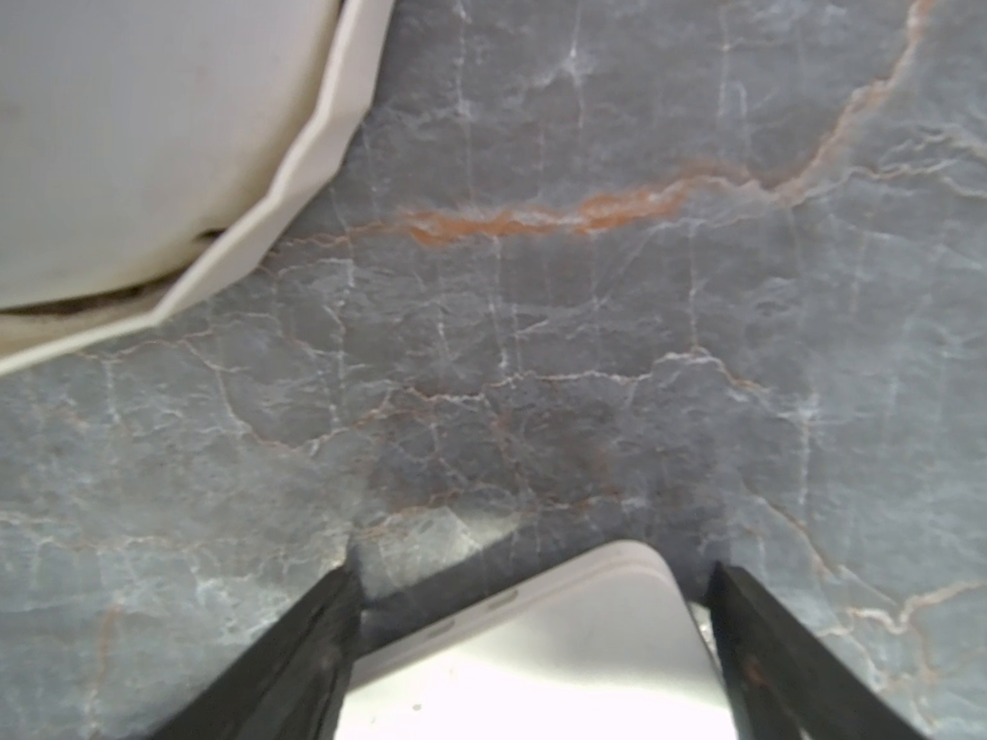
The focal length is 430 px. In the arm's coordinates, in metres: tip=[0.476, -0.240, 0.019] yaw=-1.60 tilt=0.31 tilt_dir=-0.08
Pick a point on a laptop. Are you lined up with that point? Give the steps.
Laptop: at (524, 678)
Where the gripper would land: (527, 595)
Gap right in the picture ≈ -0.001 m
Gap up in the picture ≈ -0.008 m
Picture right, in the arm's axes = (cos(yaw), sin(yaw)) = (cos(-1.60), sin(-1.60)) = (-0.029, -1.000)
Picture up, in the arm's axes = (-sin(yaw), cos(yaw)) = (1.000, -0.029)
Move = gap right · picture right + gap up · picture up = -0.001 · (-0.029, -1.000) + (-0.008) · (1.000, -0.029) = (-0.008, 0.001) m
Goal = tip + move = (0.476, -0.240) + (-0.008, 0.001) = (0.468, -0.239) m
Length of the move = √((-0.008)² + 0.001²) = 0.008 m
Lined up (within 0.02 m)? 0.008 < 0.02, so yes
